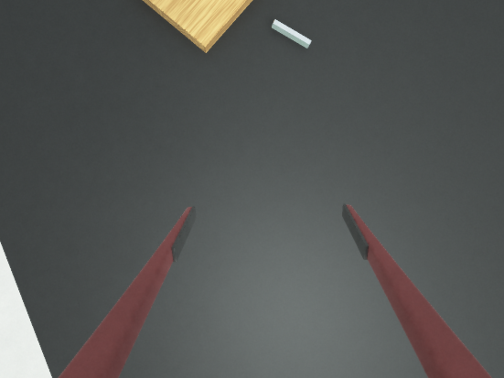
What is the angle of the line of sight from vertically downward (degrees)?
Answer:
5 degrees
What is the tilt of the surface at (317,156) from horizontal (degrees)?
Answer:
0 degrees
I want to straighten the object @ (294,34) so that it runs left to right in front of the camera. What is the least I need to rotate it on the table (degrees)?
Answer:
28 degrees
